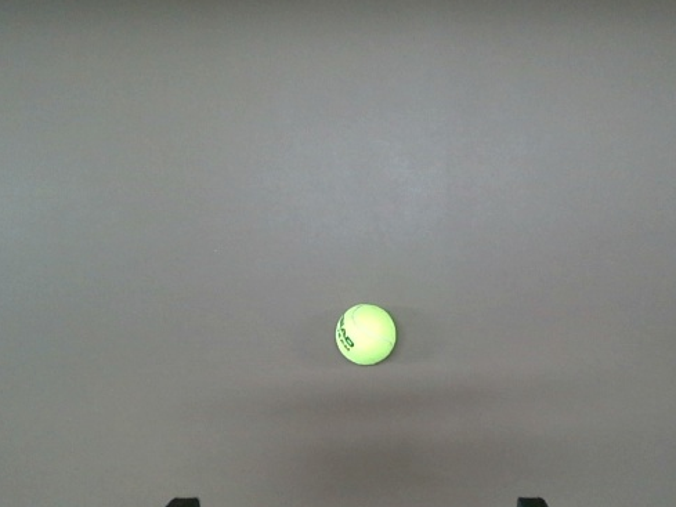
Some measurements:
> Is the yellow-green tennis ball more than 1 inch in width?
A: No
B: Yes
B
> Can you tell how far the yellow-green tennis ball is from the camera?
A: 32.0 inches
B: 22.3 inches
B
